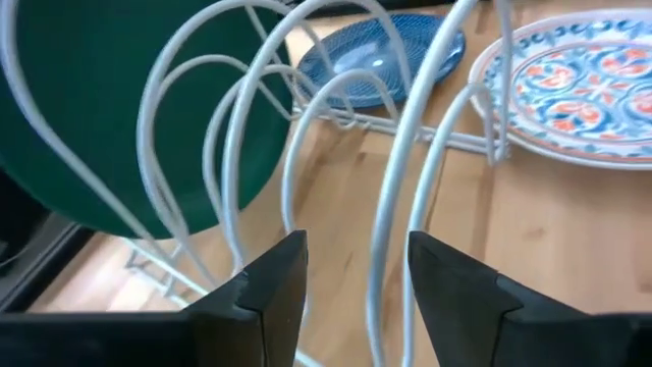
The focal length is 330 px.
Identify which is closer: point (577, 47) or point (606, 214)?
point (606, 214)

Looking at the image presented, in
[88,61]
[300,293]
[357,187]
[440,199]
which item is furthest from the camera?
[357,187]

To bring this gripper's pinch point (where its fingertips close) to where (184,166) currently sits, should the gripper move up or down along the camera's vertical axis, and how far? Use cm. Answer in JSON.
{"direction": "up", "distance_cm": 3.6}

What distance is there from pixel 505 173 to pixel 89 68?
32.6cm

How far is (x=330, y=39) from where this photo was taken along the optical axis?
0.491 meters

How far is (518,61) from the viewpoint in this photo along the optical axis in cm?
35.1

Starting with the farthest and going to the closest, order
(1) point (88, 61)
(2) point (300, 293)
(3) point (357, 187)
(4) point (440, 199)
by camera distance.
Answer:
(3) point (357, 187)
(4) point (440, 199)
(1) point (88, 61)
(2) point (300, 293)

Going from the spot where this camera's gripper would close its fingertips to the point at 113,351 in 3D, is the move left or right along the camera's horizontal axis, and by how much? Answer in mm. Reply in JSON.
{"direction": "left", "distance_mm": 33}

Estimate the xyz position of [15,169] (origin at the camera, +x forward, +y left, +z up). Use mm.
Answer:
(202, 194, 10)

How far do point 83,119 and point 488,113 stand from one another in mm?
324

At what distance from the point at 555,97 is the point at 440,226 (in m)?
0.177

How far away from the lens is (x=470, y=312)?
0.069 metres

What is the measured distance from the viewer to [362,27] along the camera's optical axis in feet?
1.617

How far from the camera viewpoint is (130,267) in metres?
0.329

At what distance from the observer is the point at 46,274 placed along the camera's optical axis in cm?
34.2

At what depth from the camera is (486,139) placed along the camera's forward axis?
0.993 feet

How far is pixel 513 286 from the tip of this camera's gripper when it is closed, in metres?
0.050

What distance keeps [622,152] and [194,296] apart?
1.203ft

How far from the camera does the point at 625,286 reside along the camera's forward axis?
20.5 cm

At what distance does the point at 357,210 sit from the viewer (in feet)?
0.976

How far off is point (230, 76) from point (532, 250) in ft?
0.916

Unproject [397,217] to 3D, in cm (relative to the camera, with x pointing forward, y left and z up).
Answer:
(28.0, -5.8, -2.6)

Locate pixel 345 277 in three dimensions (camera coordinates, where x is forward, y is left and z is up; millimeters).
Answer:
(259, -13, -72)

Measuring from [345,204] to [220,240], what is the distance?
126 mm

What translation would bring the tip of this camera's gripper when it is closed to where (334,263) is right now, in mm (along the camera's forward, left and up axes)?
(160, 5, -44)

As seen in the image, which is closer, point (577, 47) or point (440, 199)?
point (440, 199)

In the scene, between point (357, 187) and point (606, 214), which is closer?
point (606, 214)
